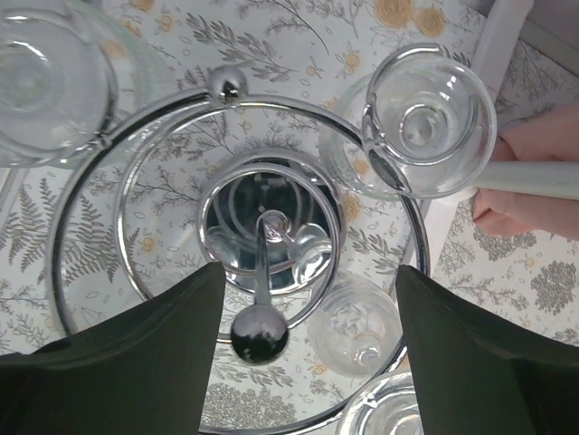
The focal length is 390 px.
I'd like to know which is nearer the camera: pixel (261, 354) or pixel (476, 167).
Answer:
Pixel (261, 354).
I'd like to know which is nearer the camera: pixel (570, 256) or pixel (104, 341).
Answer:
Pixel (104, 341).
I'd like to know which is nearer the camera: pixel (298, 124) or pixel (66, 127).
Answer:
Pixel (66, 127).
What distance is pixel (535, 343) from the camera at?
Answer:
~7.2 cm.
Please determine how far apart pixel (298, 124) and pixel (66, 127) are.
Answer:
~27.3 cm.
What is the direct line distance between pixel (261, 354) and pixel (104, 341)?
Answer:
~3.2 cm.
